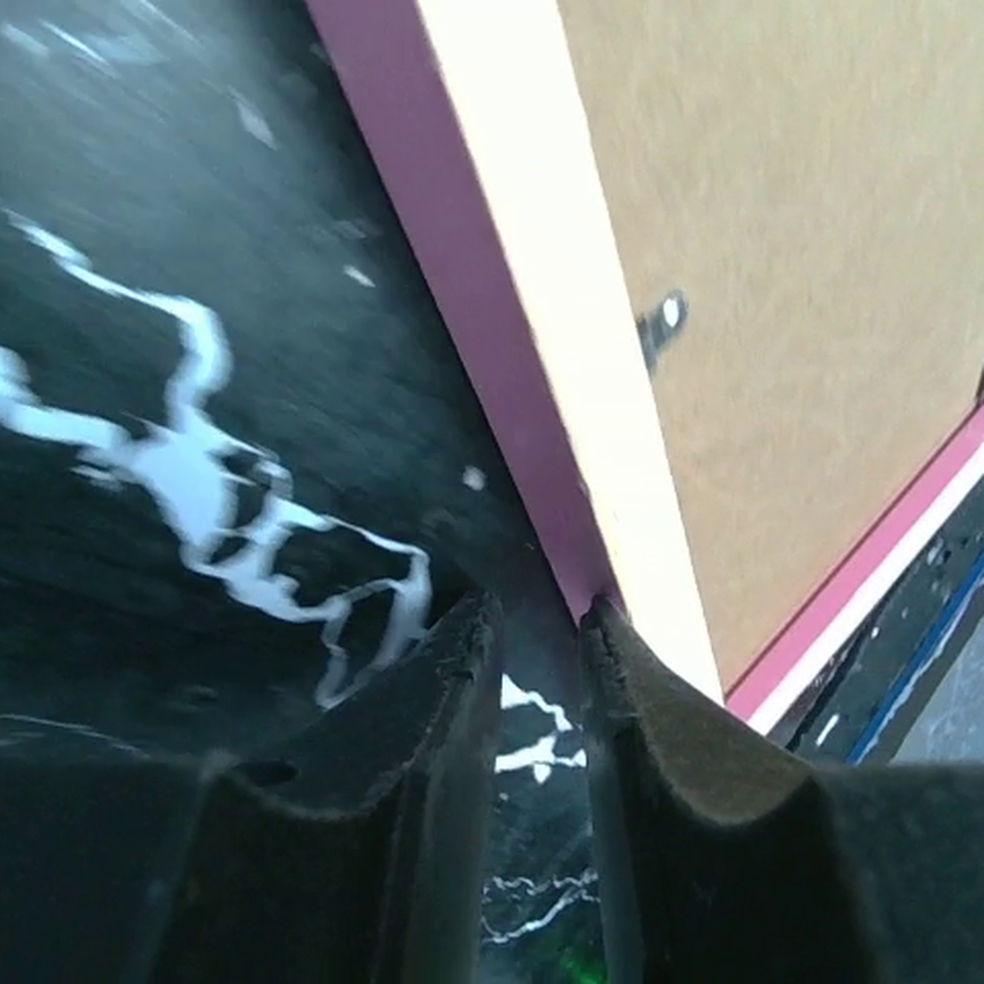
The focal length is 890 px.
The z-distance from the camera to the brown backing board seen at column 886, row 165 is 166mm.
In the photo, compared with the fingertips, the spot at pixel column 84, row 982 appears lower.
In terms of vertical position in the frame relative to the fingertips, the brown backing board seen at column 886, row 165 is further up.
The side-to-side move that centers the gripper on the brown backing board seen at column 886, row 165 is 66mm to the right.
